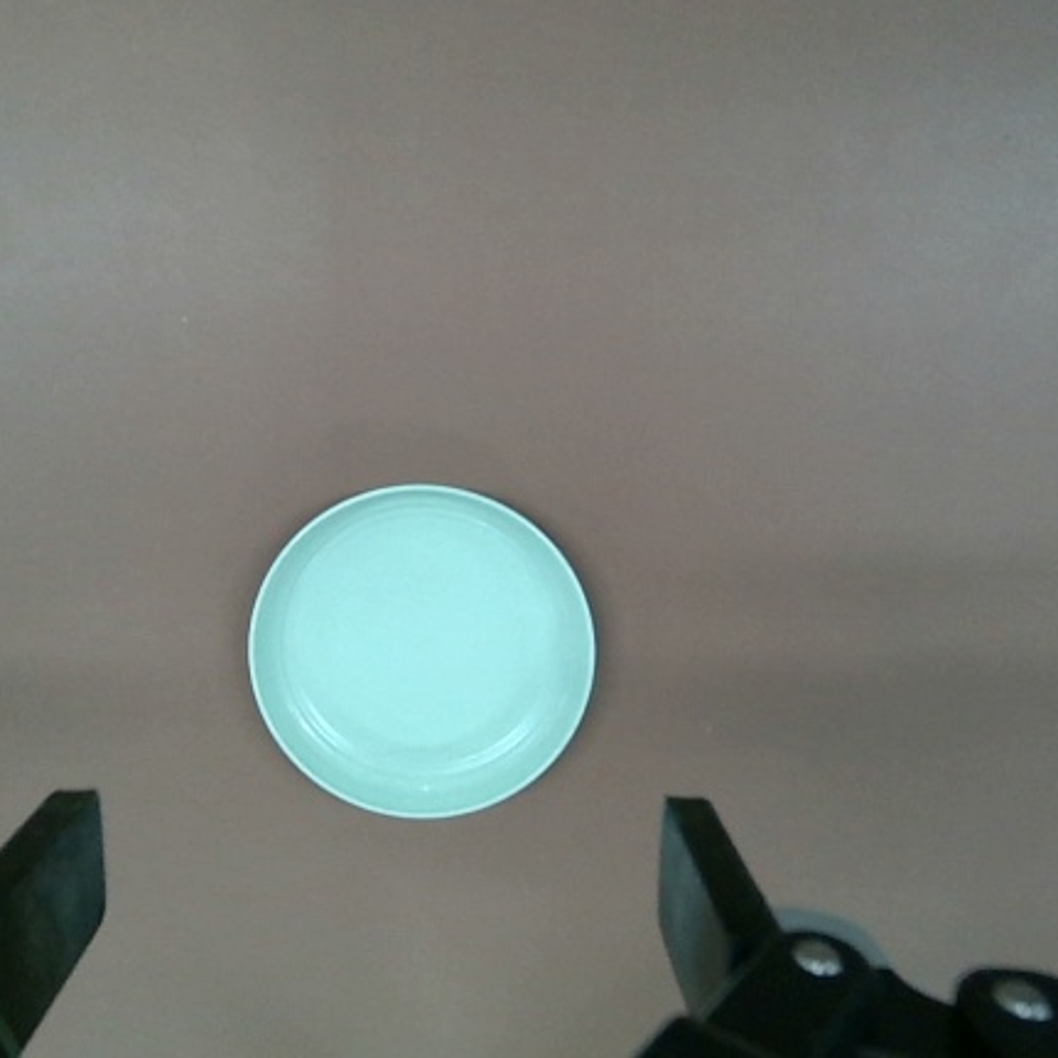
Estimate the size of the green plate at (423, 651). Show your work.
Actual span ≈ 20.0 cm
Opposite edges: (249, 651), (595, 651)
Span in the image = 595 − 249 = 346 px
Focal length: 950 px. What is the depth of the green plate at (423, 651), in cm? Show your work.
Distance from the camera = focal length × actual span / span in the image = 950 × 20.0 / 346 = 54.9 cm
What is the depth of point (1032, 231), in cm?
52.6
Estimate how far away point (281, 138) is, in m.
0.534
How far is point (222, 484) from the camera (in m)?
0.561
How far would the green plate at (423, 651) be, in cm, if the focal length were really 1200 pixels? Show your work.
Distance from the camera = focal length × actual span / span in the image = 1200 × 20.0 / 346 = 69.4 cm
